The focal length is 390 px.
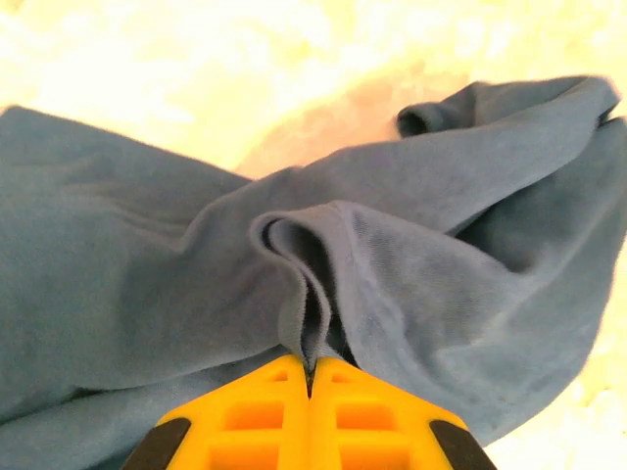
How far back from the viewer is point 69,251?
13.4 centimetres

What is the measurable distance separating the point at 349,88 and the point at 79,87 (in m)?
0.14

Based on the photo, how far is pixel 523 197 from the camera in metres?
0.16

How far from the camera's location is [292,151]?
21.0cm

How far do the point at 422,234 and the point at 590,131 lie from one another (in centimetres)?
10.1

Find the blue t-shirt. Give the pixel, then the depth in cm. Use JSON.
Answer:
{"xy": [441, 275], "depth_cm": 13.1}

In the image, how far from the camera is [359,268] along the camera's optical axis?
0.12 meters

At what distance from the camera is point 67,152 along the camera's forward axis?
0.16m

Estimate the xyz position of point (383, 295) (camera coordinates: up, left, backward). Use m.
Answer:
(-0.019, -0.026, -0.129)

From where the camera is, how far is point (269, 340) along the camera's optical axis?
0.14 meters

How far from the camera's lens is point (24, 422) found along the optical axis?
0.13 meters

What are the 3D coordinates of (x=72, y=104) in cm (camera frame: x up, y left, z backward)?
(6.2, 10.9, -17.8)

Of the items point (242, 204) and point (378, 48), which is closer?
point (242, 204)

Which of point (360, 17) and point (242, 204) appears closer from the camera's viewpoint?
point (242, 204)

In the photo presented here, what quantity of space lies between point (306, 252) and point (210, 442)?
0.195 feet

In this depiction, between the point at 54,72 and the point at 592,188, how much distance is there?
0.24 meters

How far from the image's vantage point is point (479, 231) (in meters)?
0.16

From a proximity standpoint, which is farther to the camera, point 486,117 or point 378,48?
point 378,48
